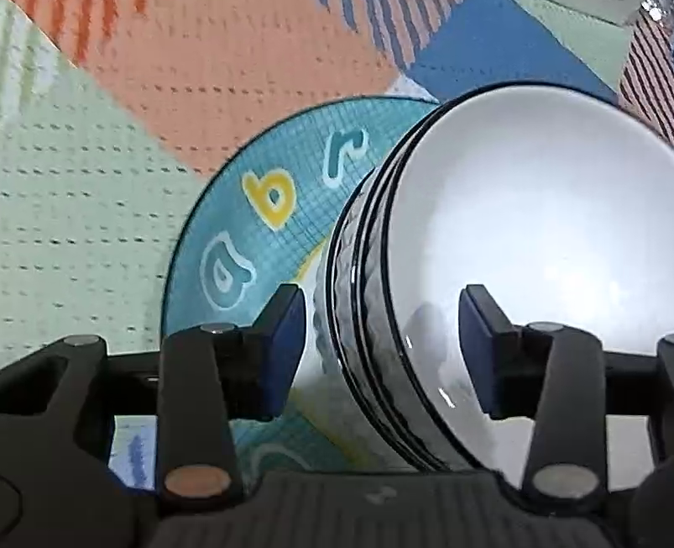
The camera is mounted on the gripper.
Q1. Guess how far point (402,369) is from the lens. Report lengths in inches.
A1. 5.1 inches

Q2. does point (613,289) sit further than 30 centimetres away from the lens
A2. no

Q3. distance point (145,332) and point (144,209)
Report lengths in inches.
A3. 2.0 inches

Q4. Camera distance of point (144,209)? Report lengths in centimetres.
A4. 24.5 centimetres

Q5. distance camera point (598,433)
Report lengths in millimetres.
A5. 72 millimetres

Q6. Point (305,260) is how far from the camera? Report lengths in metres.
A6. 0.236 metres

